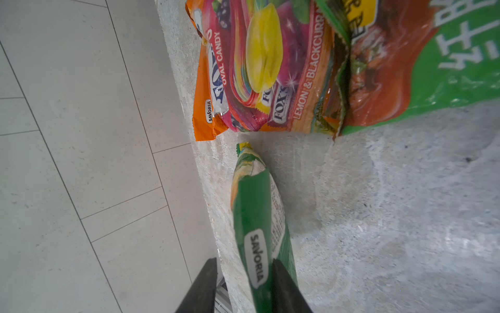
Centering the claw on the green packet near <261, 228> means moving it 0.009 metres to the right and 0.029 metres up.
The z-distance from the camera to the green packet near <261, 228> is 0.078 metres.
